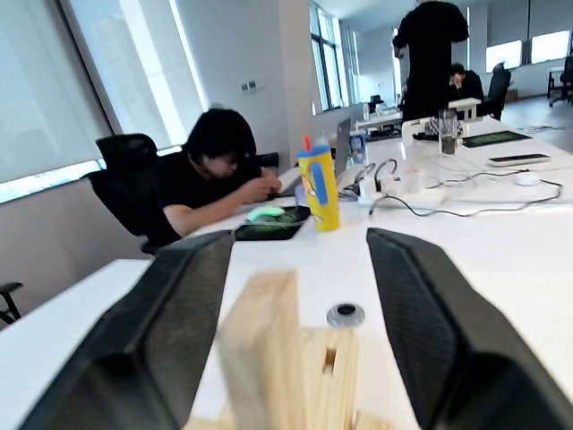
Quick one: the point at (431,275) nearer the lens than the point at (462,204)?
Answer:
Yes.
Quick one: the point at (433,164) nearer the lens than the point at (471,177)?
Answer:
No.
Quick one: the point at (258,229) nearer the lens than the point at (181,411)?
Answer:
No.
What's the camera's distance to the point at (291,212)? Tell me briefly.
Answer:
The depth is 91.1 centimeters.
Based on this photo, what's the distance between the point at (431,275) and the point at (462,204)? Tell me briefly.
Answer:
Estimated: 72.5 centimeters.
how far is the point at (291,212) from the point at (258,229) in real life
Tell me briefly.
Answer:
Close to 14.1 centimeters.
Could you work out the distance between the point at (181,411) and the point at (471,177)? Tell me briefly.
Answer:
Estimated: 96.6 centimeters.
